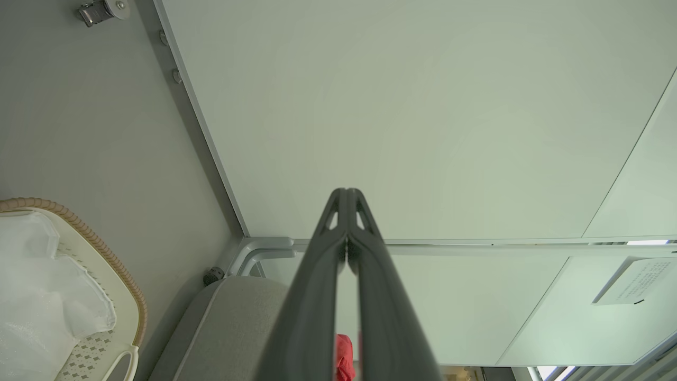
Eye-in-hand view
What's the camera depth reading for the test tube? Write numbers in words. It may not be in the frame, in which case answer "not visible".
not visible
